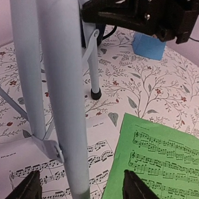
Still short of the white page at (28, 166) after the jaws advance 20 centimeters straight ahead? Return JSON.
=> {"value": false}
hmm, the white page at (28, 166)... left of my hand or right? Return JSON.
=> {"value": "left"}
